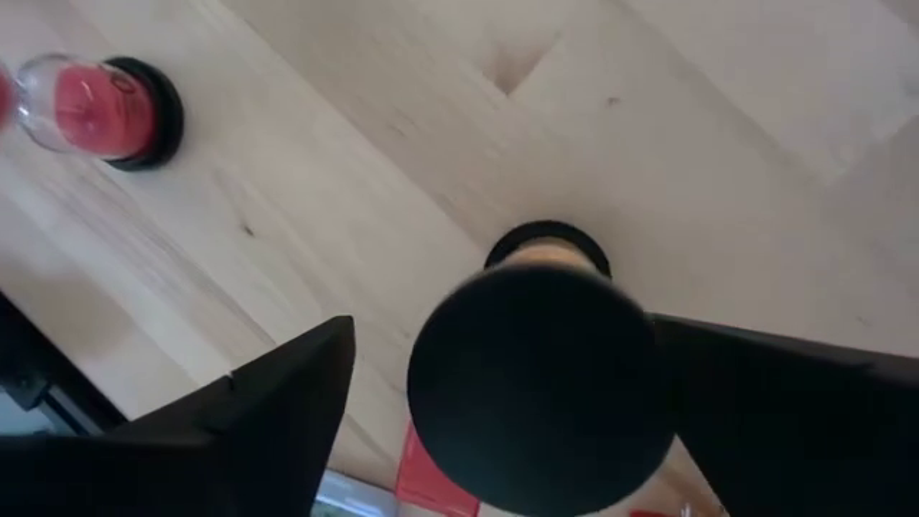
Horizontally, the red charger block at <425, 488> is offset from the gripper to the left.
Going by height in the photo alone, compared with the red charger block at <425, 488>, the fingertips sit higher.
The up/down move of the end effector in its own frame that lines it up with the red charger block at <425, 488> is 9 cm down.
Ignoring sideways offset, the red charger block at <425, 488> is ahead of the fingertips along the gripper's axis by 4 cm.
